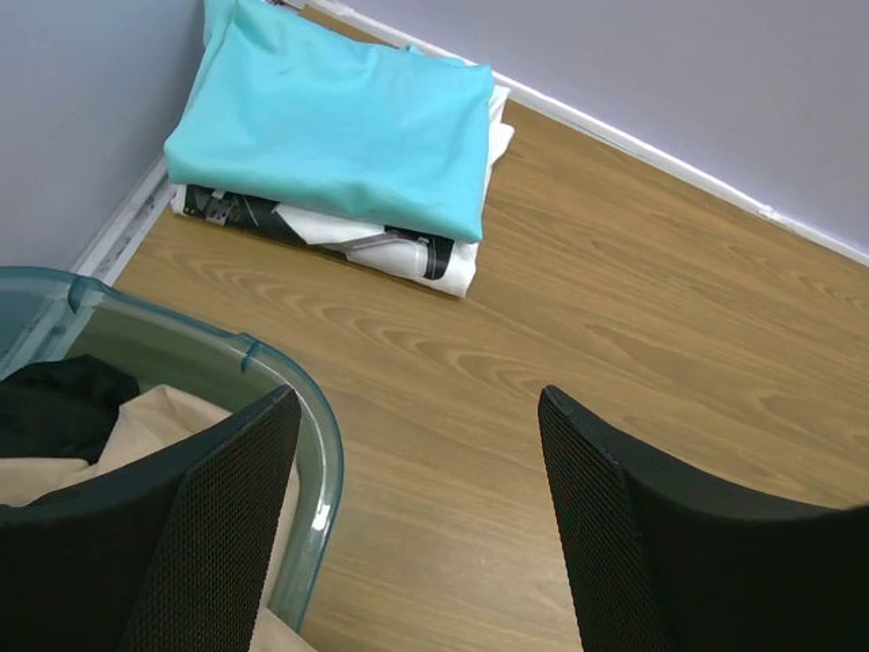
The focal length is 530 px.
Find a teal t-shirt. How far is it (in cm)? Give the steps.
Location: (312, 118)
Edges: (194, 86), (488, 148)
Size in the image = √((488 - 194)² + (148 - 86)²) = 300 px
True size ≈ 22.5 cm
Depth = focal length × true size / size in the image = 530 × 22.5 / 300 = 39.8 cm
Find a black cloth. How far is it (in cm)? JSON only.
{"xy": [59, 406], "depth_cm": 28.3}
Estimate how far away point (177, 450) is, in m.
0.099
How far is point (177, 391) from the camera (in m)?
0.289
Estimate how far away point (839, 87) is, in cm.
49.9
